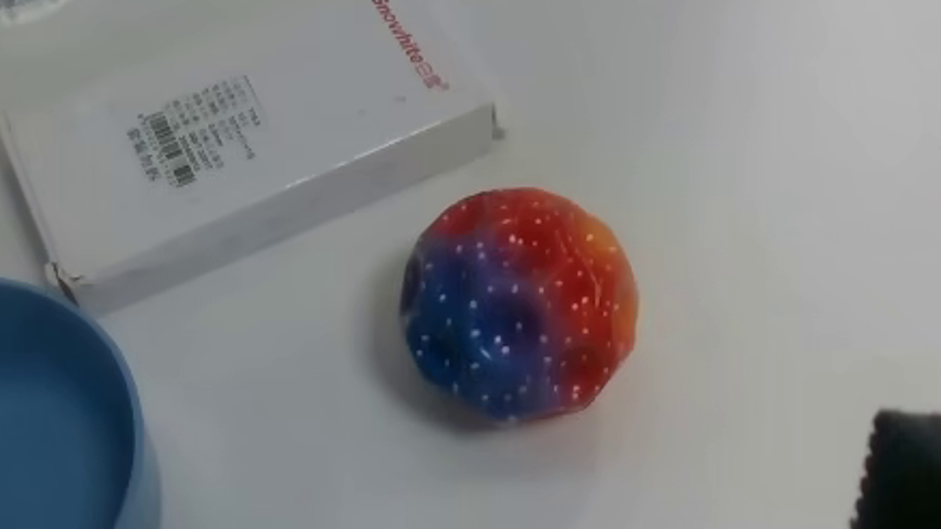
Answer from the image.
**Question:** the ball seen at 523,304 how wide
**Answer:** 6.7 centimeters

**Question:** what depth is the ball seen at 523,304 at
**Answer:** 35.4 centimeters

